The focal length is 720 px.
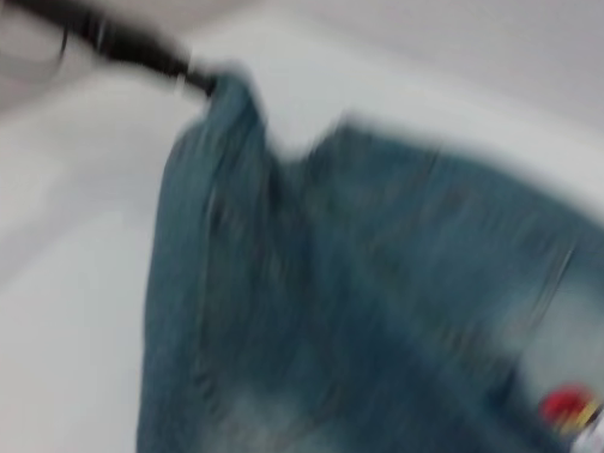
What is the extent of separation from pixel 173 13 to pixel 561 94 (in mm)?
532

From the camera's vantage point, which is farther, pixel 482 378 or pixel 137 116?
pixel 137 116

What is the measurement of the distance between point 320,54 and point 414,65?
0.11 m

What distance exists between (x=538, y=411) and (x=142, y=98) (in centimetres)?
54.1

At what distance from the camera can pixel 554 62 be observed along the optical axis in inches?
23.34

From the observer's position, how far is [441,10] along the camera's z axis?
2.232 ft

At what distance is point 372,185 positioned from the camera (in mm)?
574

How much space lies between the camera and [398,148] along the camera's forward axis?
60.5cm

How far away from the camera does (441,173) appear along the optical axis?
1.860 feet

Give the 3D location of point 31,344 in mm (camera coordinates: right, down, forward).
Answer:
(-190, 83, 517)

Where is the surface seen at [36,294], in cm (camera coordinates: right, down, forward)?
(-20.2, 5.2, 56.1)

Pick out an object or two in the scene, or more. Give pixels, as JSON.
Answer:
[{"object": "raised cloth", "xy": [236, 303]}]

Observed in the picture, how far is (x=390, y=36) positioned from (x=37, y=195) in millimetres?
387

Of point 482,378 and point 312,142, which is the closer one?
point 482,378

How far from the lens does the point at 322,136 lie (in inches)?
25.22

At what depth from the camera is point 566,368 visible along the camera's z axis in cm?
41.2

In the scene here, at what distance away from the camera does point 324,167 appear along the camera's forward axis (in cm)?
60.6
